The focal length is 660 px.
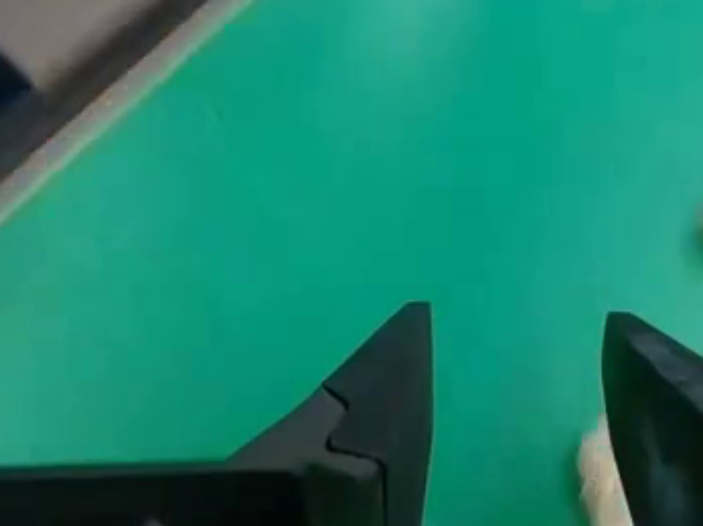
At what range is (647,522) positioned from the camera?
8.1cm

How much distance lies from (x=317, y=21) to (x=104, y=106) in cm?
6.9

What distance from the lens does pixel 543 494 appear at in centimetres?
13.6

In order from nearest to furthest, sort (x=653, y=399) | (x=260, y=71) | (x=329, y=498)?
(x=329, y=498) < (x=653, y=399) < (x=260, y=71)

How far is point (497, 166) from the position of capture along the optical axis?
17.4 centimetres

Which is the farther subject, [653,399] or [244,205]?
[244,205]

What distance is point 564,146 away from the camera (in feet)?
0.572

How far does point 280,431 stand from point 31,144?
16.5 cm

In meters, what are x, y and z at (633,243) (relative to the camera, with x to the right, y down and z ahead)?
(0.072, -0.005, 0.158)

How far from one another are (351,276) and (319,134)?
0.046 meters

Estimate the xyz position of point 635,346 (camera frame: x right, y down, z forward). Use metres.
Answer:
(0.038, 0.011, 0.083)

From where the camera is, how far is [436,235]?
168 mm

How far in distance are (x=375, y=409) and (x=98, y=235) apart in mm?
132

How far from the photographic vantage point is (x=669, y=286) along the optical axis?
152 millimetres

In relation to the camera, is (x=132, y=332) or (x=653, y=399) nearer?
(x=653, y=399)

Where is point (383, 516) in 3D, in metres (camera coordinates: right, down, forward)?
(0.004, 0.026, 0.070)

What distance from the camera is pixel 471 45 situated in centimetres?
19.5

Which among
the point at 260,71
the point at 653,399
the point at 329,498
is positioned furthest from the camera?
the point at 260,71

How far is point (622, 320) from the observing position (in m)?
0.094

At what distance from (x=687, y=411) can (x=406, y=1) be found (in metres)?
0.175

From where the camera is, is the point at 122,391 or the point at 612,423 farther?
the point at 122,391

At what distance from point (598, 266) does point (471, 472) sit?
0.194 feet

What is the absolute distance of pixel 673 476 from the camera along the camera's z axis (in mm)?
72
